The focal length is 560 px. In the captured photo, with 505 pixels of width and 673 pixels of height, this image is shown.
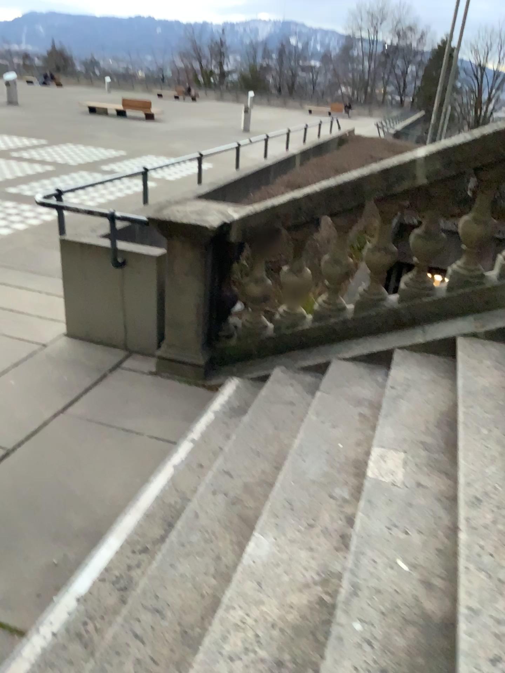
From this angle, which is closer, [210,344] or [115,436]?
[115,436]

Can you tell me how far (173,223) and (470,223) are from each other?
1.79 m

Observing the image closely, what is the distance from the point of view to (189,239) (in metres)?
3.54

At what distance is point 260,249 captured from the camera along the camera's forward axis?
3.68 m

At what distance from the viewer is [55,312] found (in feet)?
15.5

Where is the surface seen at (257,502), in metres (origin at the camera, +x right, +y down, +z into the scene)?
(0.03, 0.75, 2.42)

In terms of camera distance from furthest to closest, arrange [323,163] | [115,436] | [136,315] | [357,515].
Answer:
[136,315]
[323,163]
[115,436]
[357,515]

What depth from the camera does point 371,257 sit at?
3.44m

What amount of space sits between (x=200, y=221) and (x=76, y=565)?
210 centimetres

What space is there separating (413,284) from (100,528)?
7.32 feet

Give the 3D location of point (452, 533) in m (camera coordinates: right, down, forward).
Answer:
(0.70, 0.71, 1.95)

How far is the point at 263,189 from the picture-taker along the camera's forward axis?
363 cm

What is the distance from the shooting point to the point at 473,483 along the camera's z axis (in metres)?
1.98

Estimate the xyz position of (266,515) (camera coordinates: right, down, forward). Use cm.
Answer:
(5, 72, 218)

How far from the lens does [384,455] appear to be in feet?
7.66

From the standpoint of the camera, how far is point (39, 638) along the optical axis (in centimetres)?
196

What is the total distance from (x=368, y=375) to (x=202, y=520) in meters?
1.40

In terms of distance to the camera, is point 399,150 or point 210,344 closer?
point 399,150

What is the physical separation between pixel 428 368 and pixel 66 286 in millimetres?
2631

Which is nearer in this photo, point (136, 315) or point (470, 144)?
point (470, 144)

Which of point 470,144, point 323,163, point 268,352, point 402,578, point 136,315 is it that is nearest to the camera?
point 402,578

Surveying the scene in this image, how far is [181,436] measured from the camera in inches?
128

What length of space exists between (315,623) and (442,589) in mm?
402
